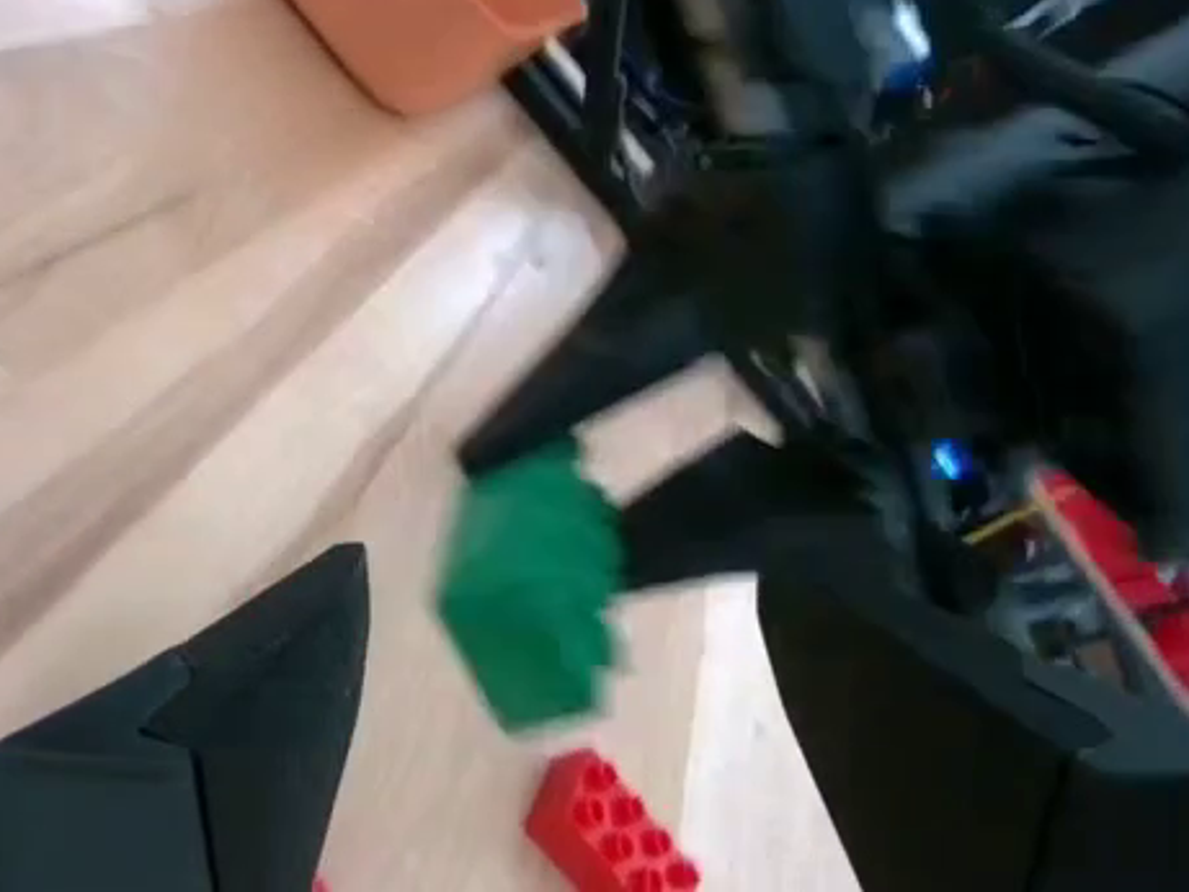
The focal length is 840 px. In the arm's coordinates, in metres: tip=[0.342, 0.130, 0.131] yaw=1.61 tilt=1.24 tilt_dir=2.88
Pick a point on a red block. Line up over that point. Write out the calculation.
Red block: pixel (589, 826)
Going straight down, the gripper lands at: (110, 845)
Gap right in the image ≈ 0.145 m
Gap up in the image ≈ 0.033 m
Image right, in the arm's axes = (cos(yaw), sin(yaw)) = (cos(1.61), sin(1.61)) = (-0.039, 0.999)
Image up, in the arm's axes = (-sin(yaw), cos(yaw)) = (-0.999, -0.039)
Move = gap right * image right + gap up * image up = 0.145 * (-0.039, 0.999) + 0.033 * (-0.999, -0.039) = (-0.039, 0.144) m
Target = tip + move = (0.342, 0.130) + (-0.039, 0.144) = (0.303, 0.274) m
Length of the move = sqrt((-0.039)^2 + 0.144^2) = 0.149 m
Lined up already (within 0.02 m)? 0.149 >= 0.02, so no
